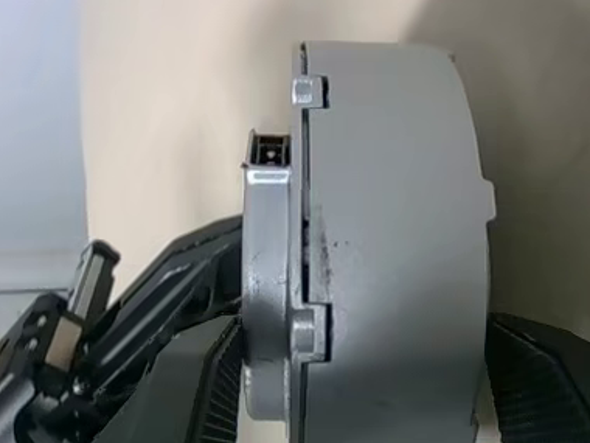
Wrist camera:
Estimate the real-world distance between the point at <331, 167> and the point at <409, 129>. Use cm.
1.4 cm
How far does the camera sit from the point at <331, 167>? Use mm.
90 mm
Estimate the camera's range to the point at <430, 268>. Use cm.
8.4 cm
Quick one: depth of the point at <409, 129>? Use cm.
9.3 cm
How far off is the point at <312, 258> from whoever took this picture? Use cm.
8.5 cm
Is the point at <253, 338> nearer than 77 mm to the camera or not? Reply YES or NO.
NO
